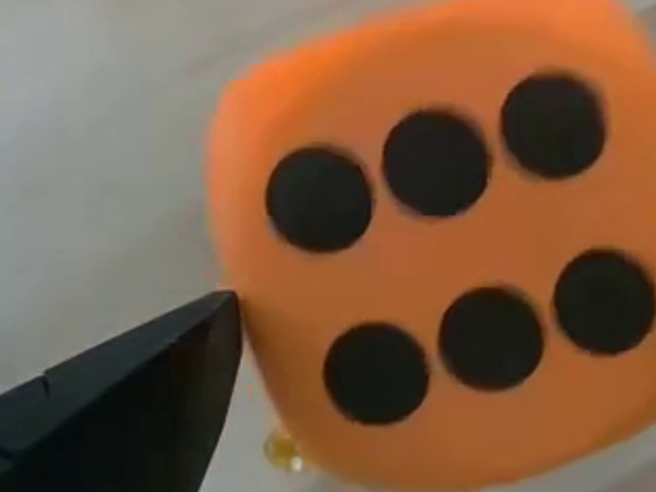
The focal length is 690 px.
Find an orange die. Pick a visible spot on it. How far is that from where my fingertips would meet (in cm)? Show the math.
Where the fingertips would meet: at (491, 316), depth ≈ 11.0 cm
Orange die: at (460, 233), depth ≈ 10.5 cm
Ahead = object depth - fingertip depth = 10.5 - 11.0 = -0.5 cm
Right of the fingertips ≈ -0.5 cm
Down from the fingertips ≈ -1.3 cm
Distance = √(ahead² + right² + down²) = √((-0.5)² + (-0.5)² + (-1.3)²) = 1.5 cm
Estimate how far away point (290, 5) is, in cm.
18.2
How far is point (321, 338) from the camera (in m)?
0.108
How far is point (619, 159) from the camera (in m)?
0.105
